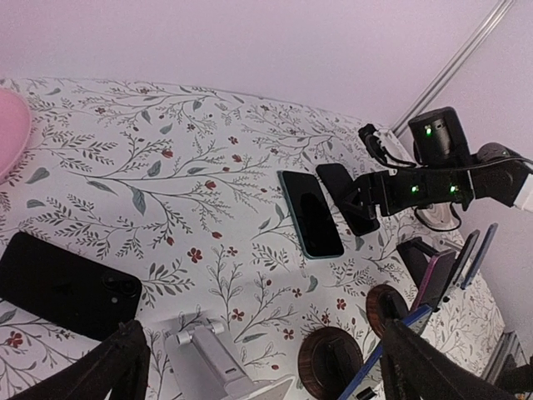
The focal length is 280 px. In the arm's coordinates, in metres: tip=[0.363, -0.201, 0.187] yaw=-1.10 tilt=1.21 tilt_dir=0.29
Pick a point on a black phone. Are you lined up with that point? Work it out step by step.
Black phone: pixel (71, 291)
Going straight down, the gripper lands at: (176, 372)
Offset right in the picture: about -0.111 m
Offset up in the picture: about 0.050 m
Picture right, in the arm's axes = (cos(yaw), sin(yaw)) = (cos(-1.10), sin(-1.10)) = (0.454, -0.891)
Picture up, in the arm's axes = (-sin(yaw), cos(yaw)) = (0.891, 0.454)
Move = offset right * picture right + offset up * picture up = -0.111 * (0.454, -0.891) + 0.050 * (0.891, 0.454) = (-0.006, 0.122) m
Target = tip + move = (0.363, -0.201) + (-0.006, 0.122) = (0.357, -0.079) m
Distance to move = sqrt((-0.006)^2 + 0.122^2) = 0.122 m
Lined up (within 0.02 m)? 0.122 >= 0.02, so no
